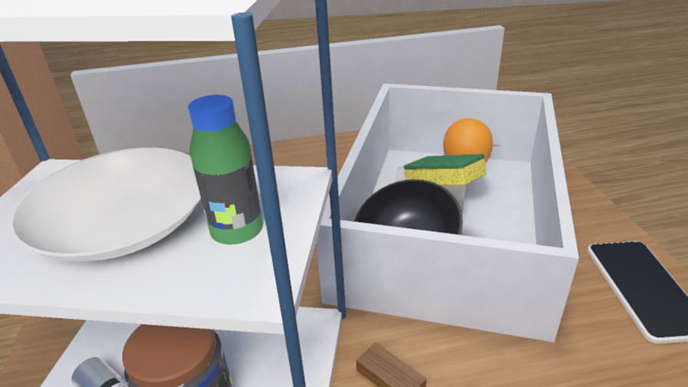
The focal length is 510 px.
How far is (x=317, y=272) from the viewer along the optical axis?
2.126ft

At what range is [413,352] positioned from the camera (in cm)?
54.2

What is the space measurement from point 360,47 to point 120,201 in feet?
2.134

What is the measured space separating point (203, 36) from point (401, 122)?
0.655 m

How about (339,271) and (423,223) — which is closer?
(339,271)

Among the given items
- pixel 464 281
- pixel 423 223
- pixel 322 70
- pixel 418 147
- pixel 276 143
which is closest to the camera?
pixel 322 70

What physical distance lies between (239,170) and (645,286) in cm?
50.3

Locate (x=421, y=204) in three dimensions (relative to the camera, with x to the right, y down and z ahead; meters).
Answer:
(0.099, 0.014, 0.649)

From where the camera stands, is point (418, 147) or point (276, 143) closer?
point (418, 147)

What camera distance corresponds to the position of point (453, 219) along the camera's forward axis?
613 millimetres

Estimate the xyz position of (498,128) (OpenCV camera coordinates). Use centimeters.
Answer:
(24.9, -10.4, 81.6)

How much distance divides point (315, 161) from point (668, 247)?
4.123ft

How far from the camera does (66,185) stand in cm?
43.0

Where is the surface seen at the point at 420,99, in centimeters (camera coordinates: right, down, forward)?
(12.4, -15.2, 82.2)

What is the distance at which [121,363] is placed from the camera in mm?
534

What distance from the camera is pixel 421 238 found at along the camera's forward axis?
0.511 m

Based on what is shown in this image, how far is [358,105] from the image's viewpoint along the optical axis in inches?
41.02

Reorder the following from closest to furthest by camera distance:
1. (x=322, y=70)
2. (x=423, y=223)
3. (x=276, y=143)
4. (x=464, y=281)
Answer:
1. (x=322, y=70)
2. (x=464, y=281)
3. (x=423, y=223)
4. (x=276, y=143)

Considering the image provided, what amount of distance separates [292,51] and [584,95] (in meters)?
1.966

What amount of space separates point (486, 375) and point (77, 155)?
1.853m

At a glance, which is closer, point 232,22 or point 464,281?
point 232,22

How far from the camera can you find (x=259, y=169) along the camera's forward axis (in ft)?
0.823

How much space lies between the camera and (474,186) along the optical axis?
0.786m
